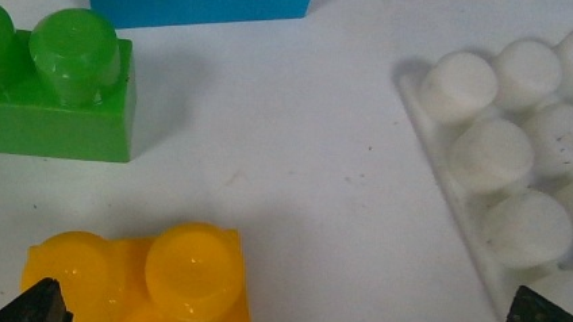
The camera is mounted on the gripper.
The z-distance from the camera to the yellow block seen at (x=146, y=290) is 15.2 centimeters.
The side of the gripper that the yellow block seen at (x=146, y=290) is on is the left.
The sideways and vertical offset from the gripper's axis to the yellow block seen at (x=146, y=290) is 3.4 centimeters to the left and 3.1 centimeters down.
